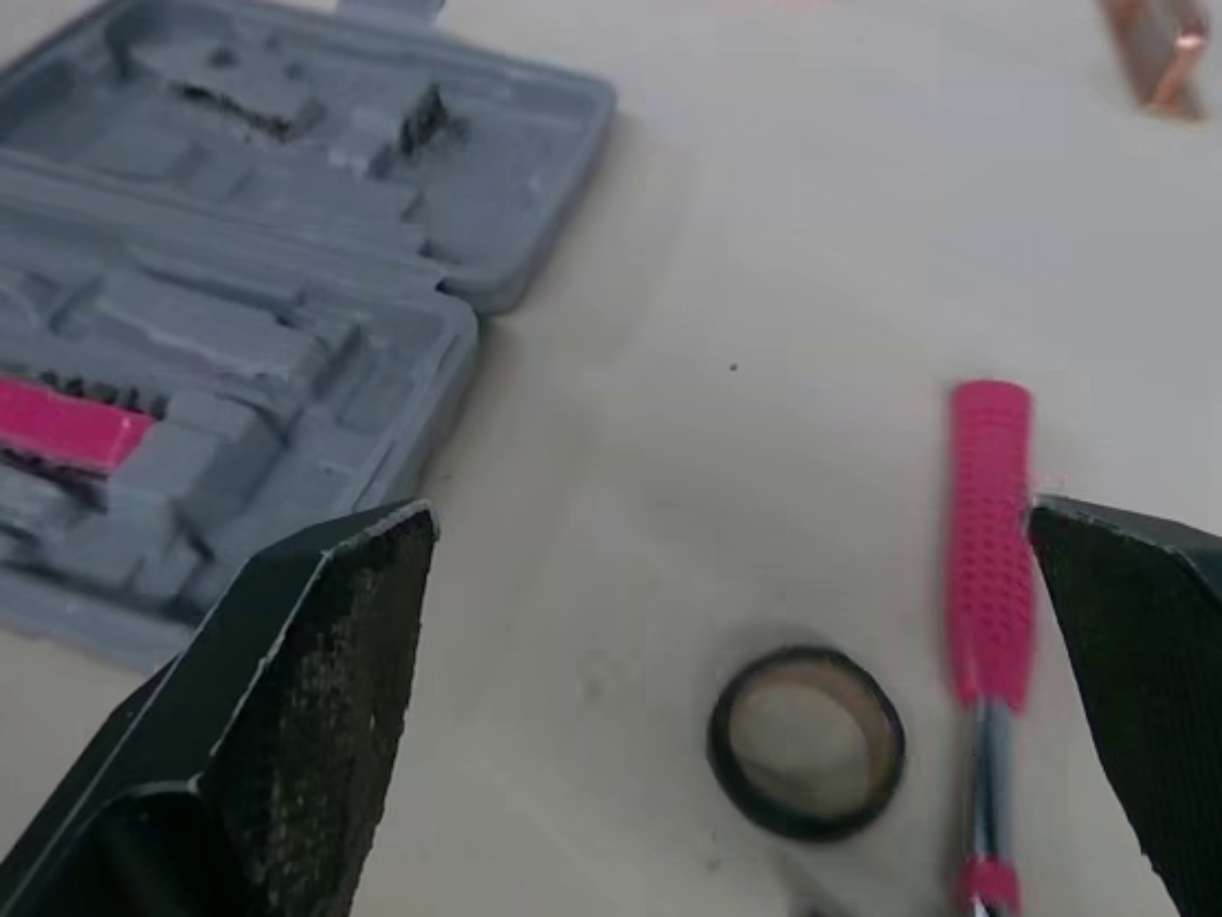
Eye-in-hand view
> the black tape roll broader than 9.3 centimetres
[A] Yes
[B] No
[B]
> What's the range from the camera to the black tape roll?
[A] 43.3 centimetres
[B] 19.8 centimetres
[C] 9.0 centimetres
[B]
